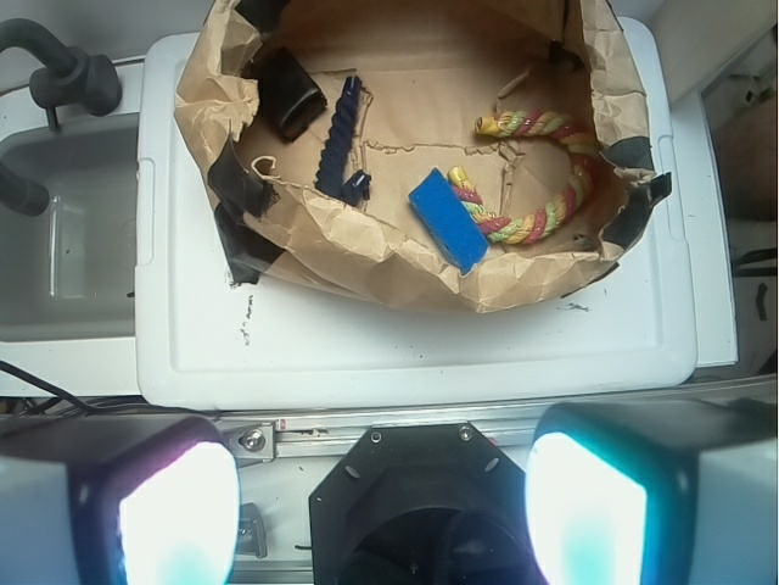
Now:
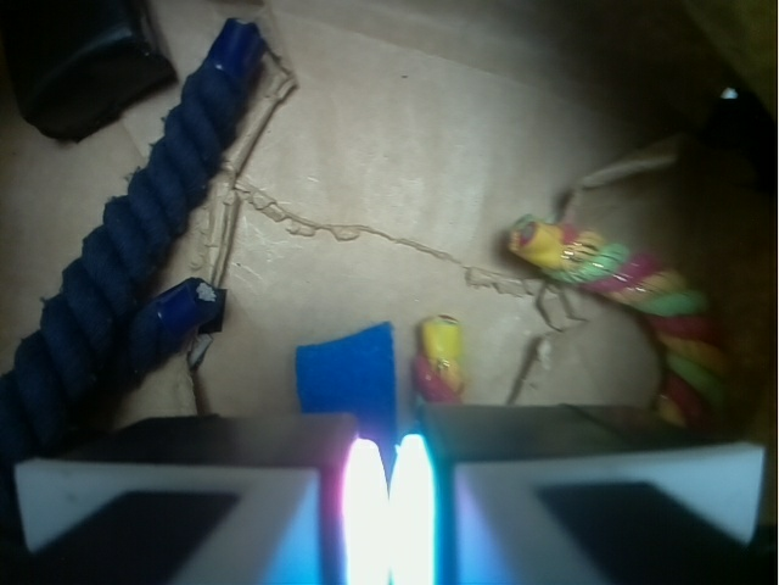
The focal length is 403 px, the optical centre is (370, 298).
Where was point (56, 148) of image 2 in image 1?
[283, 145]
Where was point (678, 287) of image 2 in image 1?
[554, 116]
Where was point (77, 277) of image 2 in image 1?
[322, 174]
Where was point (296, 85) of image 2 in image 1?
[372, 97]
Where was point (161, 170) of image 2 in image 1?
[337, 135]
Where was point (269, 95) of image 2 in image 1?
[364, 103]
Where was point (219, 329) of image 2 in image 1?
[369, 198]
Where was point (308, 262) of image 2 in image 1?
[397, 163]
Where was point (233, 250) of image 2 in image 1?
[366, 165]
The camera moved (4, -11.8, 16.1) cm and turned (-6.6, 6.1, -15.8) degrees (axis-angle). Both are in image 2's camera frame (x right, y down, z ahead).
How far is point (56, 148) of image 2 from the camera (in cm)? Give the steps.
In image 1: (283, 145)
Lens distortion: too large to triangulate
Depth by eye ≈ 11.5 cm
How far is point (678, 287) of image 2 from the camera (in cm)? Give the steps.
In image 1: (554, 116)
Lens distortion: too large to triangulate
Depth by eye ≈ 11.8 cm
